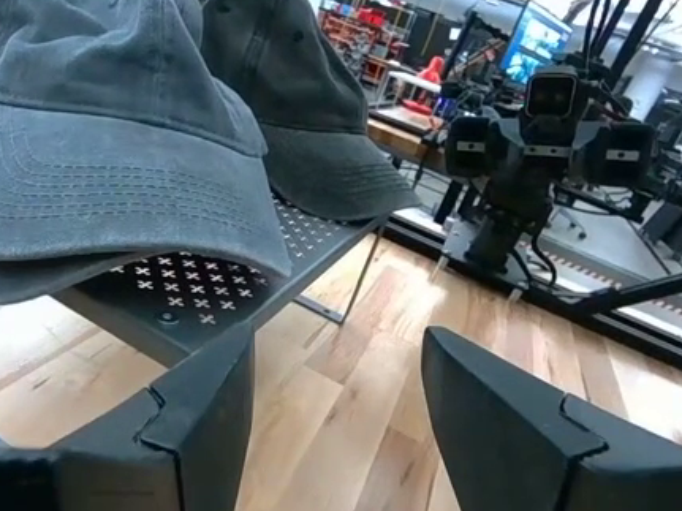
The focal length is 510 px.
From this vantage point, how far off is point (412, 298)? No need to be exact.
roughly 25 inches
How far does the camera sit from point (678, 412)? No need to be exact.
roughly 24 inches
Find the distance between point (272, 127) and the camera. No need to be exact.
roughly 15 inches
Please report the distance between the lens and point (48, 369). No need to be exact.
roughly 13 inches
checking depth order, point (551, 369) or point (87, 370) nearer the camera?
point (87, 370)
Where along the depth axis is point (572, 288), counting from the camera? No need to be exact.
roughly 31 inches
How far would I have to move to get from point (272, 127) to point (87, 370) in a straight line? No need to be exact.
roughly 9 inches
